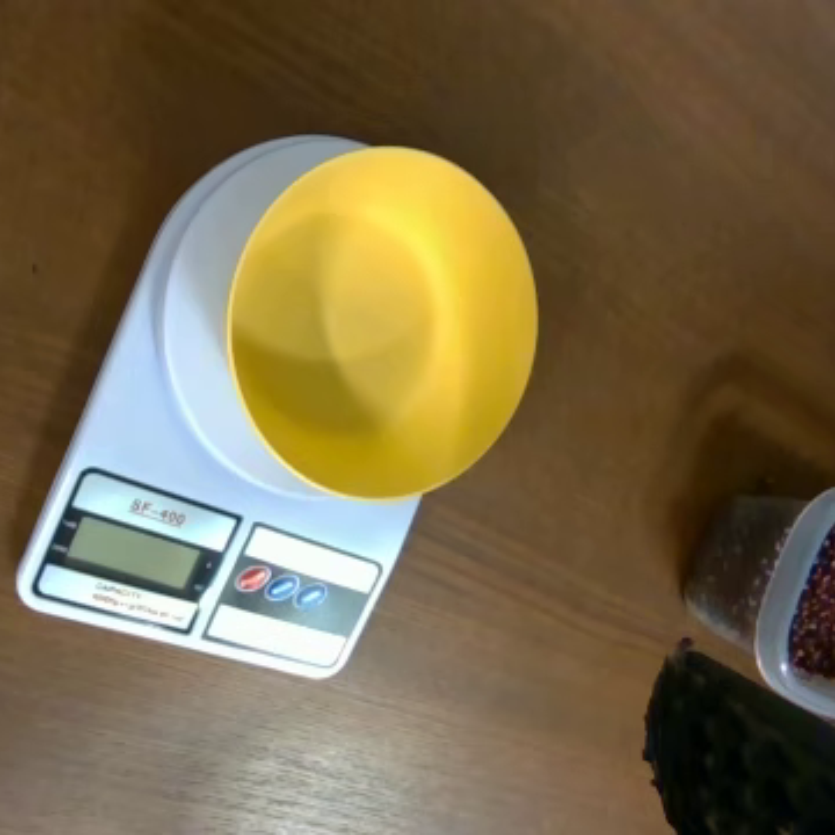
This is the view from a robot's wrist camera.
Is the claim 'the white scale at <195, 553> is not on the right side of the photo' correct?
A) no B) yes
Answer: B) yes
Pushing the white scale at <195, 553> rightward: does that bring it nearer the image centre?
A) no B) yes
Answer: B) yes
If I flick the red button at <251, 581> sideways toward whichever left-or-right border of the image is farthest, does it go right or left?
A) right B) left
Answer: A) right
